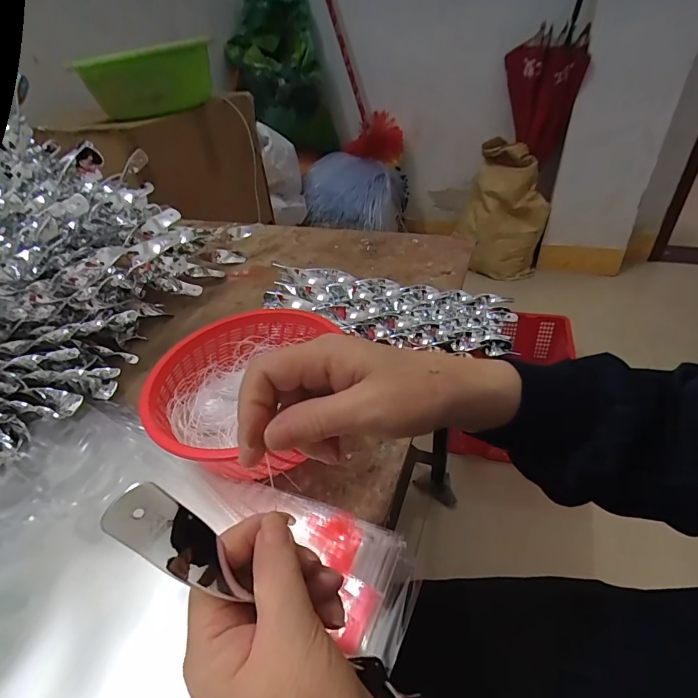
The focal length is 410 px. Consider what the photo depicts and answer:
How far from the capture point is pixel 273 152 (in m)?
1.442

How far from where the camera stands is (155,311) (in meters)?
0.574

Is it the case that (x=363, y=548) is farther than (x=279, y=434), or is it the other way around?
(x=363, y=548)

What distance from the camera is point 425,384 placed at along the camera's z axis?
21.3 centimetres

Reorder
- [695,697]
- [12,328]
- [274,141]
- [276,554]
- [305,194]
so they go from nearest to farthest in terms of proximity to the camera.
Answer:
[276,554] → [695,697] → [12,328] → [274,141] → [305,194]

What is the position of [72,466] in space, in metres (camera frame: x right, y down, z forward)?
(-0.283, 0.120, 0.420)

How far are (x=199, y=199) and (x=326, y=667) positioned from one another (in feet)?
3.436

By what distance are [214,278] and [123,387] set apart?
0.760 ft

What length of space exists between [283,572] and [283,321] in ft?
0.924

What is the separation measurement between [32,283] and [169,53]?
602 millimetres

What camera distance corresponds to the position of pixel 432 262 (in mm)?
616

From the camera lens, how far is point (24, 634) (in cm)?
28.2

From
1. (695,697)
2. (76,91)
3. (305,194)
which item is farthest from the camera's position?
(305,194)

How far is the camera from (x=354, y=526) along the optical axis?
1.020 ft

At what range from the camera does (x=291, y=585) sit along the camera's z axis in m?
0.179

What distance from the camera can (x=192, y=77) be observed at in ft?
2.794

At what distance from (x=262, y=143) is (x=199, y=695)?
1.568m

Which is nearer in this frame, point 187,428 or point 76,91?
point 187,428

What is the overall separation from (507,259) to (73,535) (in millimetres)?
1855

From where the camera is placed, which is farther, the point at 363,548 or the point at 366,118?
the point at 366,118

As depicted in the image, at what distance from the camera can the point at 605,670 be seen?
1.009 ft

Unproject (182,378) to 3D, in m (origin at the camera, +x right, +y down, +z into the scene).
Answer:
(-0.163, 0.029, 0.401)

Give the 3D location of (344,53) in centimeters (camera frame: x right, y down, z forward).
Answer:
(-1.7, -109.6, 152.2)
